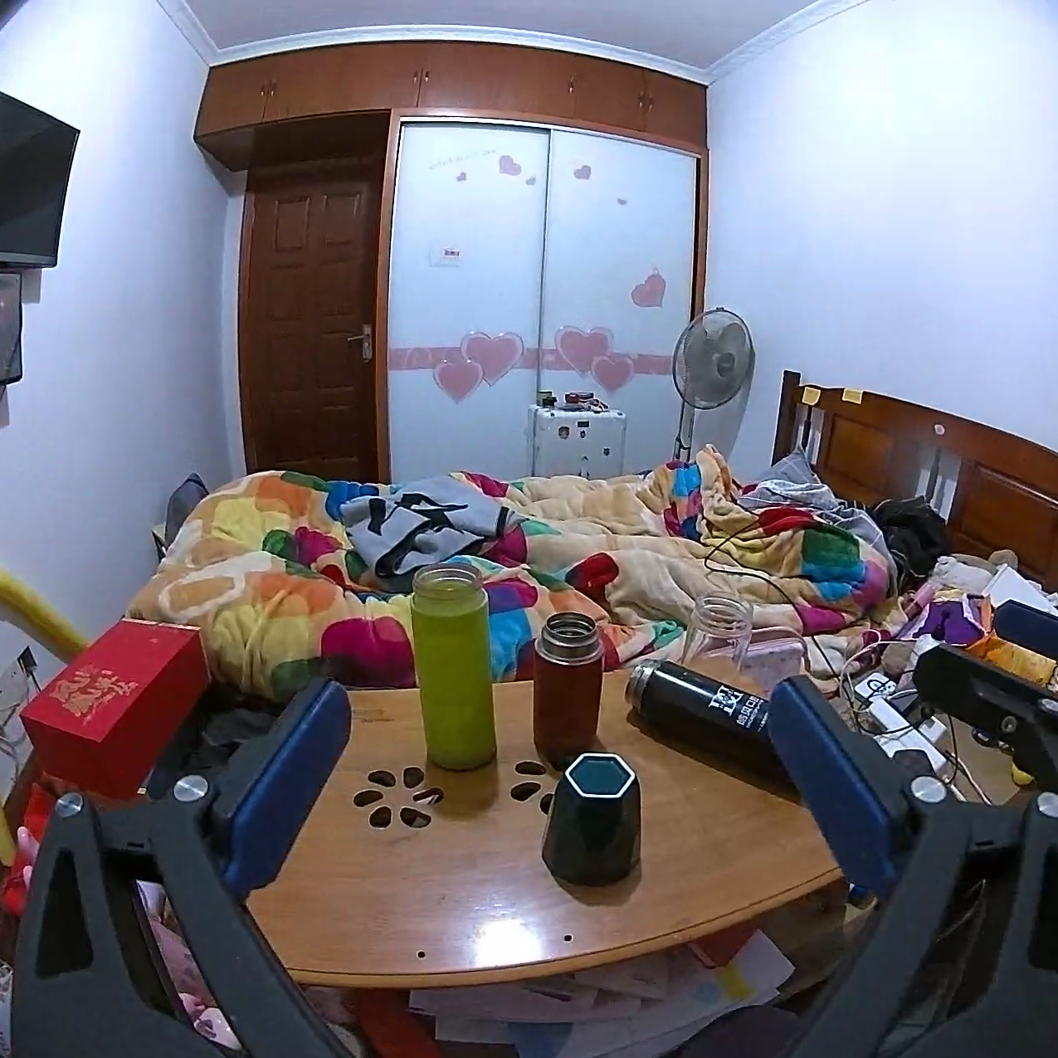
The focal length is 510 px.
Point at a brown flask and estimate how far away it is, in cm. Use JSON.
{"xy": [567, 689], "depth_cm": 41.9}
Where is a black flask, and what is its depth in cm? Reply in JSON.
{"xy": [706, 720], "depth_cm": 43.6}
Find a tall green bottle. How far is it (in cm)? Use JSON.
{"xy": [453, 669], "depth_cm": 38.5}
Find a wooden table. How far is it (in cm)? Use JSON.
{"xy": [694, 922], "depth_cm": 27.5}
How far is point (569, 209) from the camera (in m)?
2.066
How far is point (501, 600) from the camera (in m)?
0.783
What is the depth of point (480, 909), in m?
0.285
